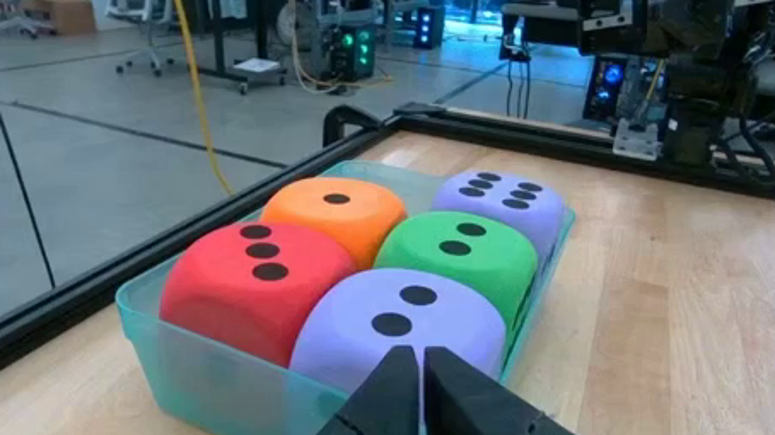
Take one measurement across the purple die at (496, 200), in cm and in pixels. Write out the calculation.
Actual span ~ 7.9 cm
Edges: (450, 178), (557, 231)
Apparent span = sqrt((557 - 450)**2 + (231 - 178)**2) = 119 px
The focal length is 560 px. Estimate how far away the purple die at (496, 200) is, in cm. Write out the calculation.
Depth = focal length * actual span / apparent span = 560 * 7.9 / 119 = 37.2 cm
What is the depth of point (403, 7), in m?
5.543
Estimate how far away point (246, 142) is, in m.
3.471
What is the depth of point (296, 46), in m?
4.865
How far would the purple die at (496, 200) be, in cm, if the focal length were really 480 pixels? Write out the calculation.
Depth = focal length * actual span / apparent span = 480 * 7.9 / 119 = 31.9 cm
